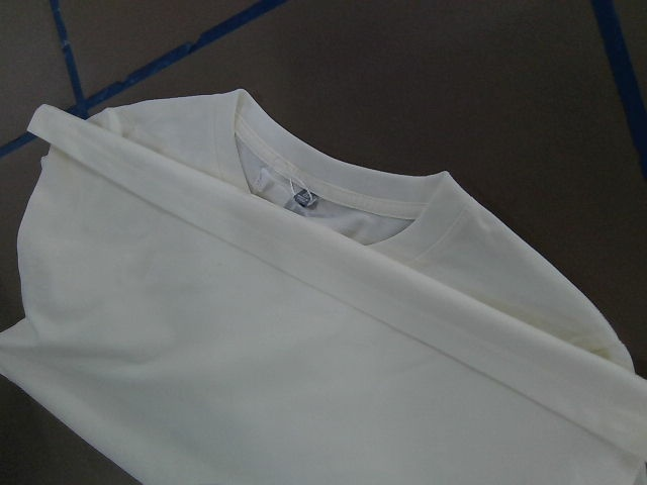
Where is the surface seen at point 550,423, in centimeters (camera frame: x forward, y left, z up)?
(26.5, -12.8, -10.4)

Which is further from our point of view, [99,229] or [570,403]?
[99,229]

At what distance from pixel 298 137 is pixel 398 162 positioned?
75mm

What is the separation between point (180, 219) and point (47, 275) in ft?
0.470

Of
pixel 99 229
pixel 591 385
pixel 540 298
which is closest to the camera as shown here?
pixel 591 385

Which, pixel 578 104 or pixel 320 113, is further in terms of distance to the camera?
pixel 320 113

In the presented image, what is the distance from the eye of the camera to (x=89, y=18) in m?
0.399

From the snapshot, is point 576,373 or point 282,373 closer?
point 576,373

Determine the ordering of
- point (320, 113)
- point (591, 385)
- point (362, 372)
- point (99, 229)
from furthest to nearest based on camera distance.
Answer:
1. point (99, 229)
2. point (320, 113)
3. point (362, 372)
4. point (591, 385)

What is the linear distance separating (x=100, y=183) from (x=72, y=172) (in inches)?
1.43

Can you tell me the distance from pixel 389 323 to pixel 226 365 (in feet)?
0.406

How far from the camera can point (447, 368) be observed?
28.8cm

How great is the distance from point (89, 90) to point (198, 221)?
16.7 centimetres

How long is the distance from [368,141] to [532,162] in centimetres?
10.3

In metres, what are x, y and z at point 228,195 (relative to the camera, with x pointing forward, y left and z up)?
(0.339, 0.069, 0.033)

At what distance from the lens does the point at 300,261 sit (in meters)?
0.320

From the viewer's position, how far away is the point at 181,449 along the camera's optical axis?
0.354 metres

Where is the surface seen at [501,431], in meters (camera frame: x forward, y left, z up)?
(0.273, -0.104, -0.112)

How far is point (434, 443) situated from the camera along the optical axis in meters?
0.286

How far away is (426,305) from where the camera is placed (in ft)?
0.941

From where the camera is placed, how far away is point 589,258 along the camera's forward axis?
0.270 m

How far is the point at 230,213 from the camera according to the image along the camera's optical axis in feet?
1.111

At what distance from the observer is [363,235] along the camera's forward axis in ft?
1.045
